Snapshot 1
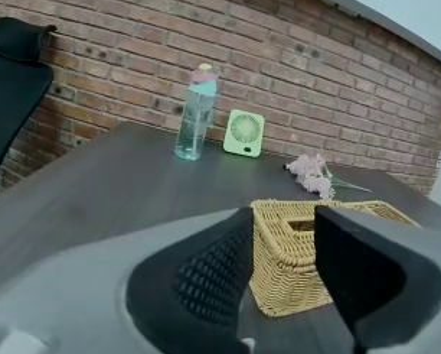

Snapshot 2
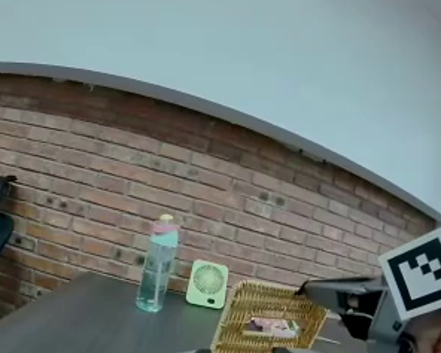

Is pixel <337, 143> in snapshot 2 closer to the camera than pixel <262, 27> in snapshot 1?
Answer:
No.
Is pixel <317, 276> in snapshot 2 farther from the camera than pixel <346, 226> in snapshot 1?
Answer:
Yes.
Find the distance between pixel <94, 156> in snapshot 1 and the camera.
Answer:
Around 21.0in.
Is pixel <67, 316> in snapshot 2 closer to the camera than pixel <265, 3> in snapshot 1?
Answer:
Yes.
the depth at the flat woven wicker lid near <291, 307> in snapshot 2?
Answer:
Around 10.2in.
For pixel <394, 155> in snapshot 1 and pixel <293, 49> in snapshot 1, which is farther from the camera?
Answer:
Pixel <394, 155> in snapshot 1.
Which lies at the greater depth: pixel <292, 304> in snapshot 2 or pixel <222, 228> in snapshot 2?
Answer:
Pixel <222, 228> in snapshot 2.
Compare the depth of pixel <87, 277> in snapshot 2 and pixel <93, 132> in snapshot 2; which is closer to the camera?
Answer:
Pixel <87, 277> in snapshot 2.
